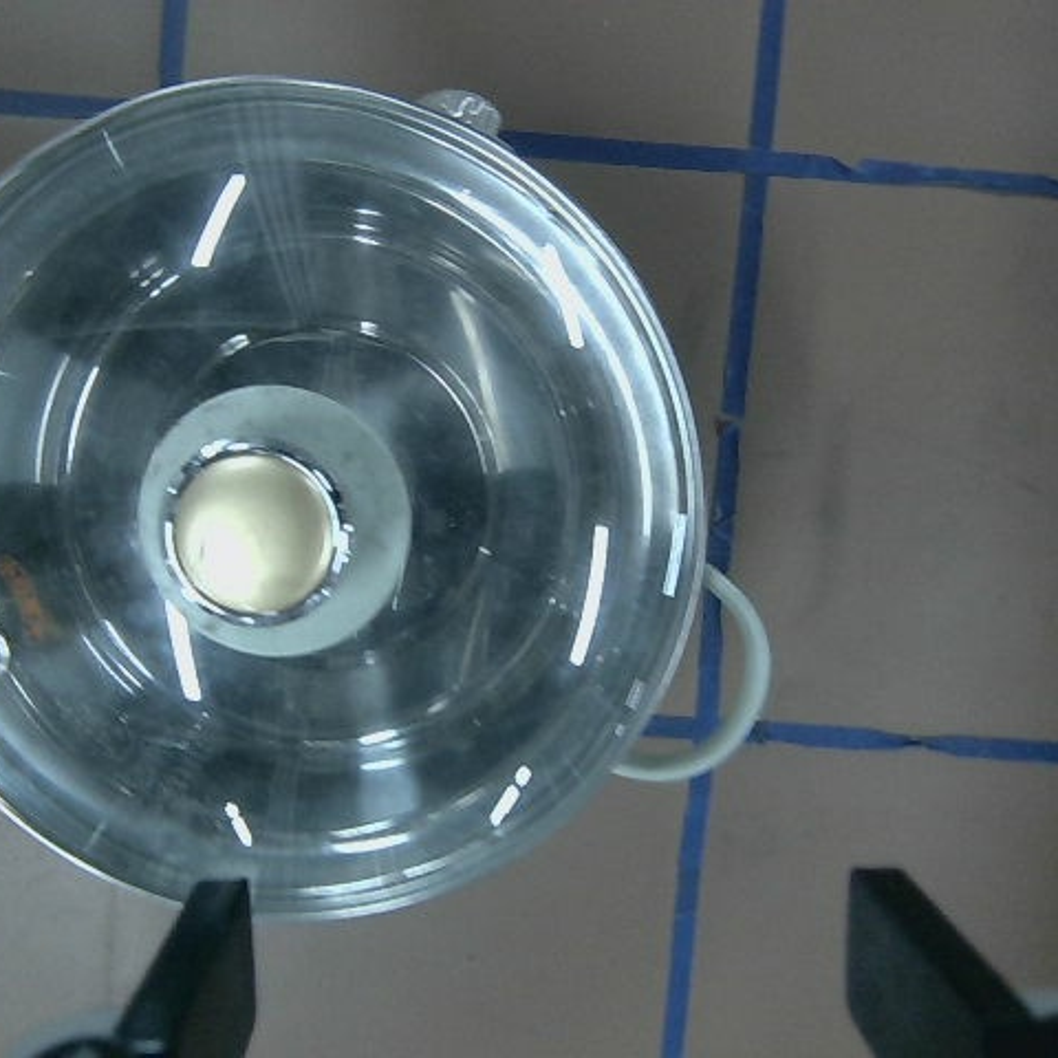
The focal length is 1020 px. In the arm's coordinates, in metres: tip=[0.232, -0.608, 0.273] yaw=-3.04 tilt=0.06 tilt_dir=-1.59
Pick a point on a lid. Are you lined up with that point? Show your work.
Lid: pixel (283, 519)
Going straight down, the gripper lands at: (494, 642)
Offset right in the picture ≈ -0.053 m
Offset up in the picture ≈ 0.059 m
Picture right, in the arm's axes = (cos(yaw), sin(yaw)) = (cos(-3.04), sin(-3.04)) = (-0.995, -0.101)
Picture up, in the arm's axes = (-sin(yaw), cos(yaw)) = (0.101, -0.995)
Move = offset right × picture right + offset up × picture up = -0.053 × (-0.995, -0.101) + 0.059 × (0.101, -0.995) = (0.059, -0.053) m
New position = tip + move = (0.232, -0.608) + (0.059, -0.053) = (0.291, -0.661) m
Length of the move = √(0.059² + (-0.053)²) = 0.079 m
Lined up (within 0.02 m)? 0.079 ≥ 0.02, so no
